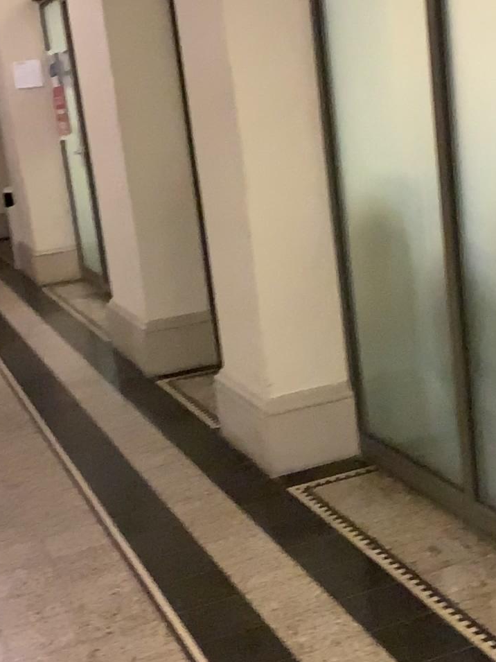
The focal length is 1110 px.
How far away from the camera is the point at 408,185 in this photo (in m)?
3.47

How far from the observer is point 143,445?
14.9ft

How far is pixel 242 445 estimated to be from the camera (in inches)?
164

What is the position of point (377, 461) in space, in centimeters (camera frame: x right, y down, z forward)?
(48, 48, 409)

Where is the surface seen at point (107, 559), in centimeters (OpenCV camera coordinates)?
(-44, 71, 351)

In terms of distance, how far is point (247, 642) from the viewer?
2.88 metres

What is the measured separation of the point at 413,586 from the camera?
3.08 metres

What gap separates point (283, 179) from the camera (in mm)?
3909

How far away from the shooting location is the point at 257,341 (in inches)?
159

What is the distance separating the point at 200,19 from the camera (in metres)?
3.93

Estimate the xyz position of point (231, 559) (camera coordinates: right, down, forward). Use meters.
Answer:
(-0.05, 0.69, 3.40)

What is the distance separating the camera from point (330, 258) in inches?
160
